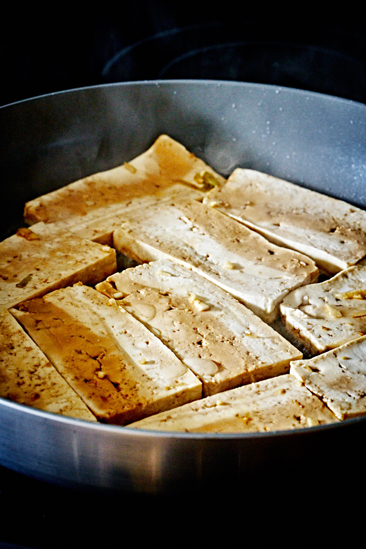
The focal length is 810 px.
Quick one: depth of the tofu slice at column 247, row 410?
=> ~35.5 centimeters
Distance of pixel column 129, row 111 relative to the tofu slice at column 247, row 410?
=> ~24.9 centimeters
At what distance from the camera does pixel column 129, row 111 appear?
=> ~52.9 centimeters
